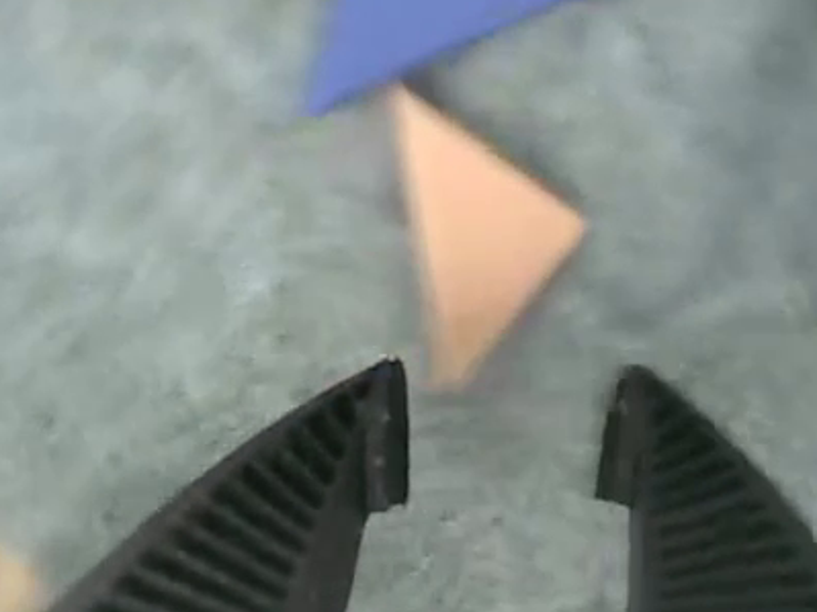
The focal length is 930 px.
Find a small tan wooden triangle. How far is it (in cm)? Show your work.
Pixel: (490, 232)
Opposite edges: (415, 238), (575, 214)
Size in the image = √((575 - 415)² + (238 - 214)²) = 162 px
Real size ≈ 2.5 cm
Distance from the camera = focal length × real size / size in the image = 930 × 2.5 / 162 = 14.4 cm
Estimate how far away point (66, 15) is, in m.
0.128
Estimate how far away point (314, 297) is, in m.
0.146
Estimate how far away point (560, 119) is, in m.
0.141
